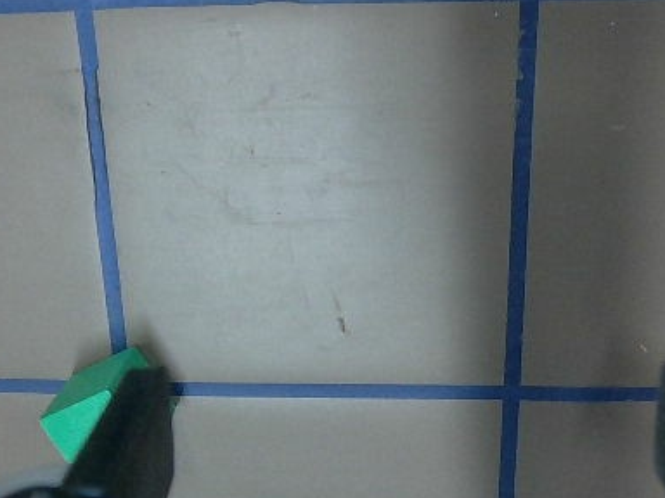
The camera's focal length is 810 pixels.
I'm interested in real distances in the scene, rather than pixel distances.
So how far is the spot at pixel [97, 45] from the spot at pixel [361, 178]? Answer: 0.161 m.
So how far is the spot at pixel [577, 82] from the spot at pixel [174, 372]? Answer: 0.293 m.
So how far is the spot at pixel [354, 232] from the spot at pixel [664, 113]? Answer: 0.181 m.
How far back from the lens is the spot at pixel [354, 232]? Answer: 0.465 m.
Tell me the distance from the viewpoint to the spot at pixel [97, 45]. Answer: 0.438 m.
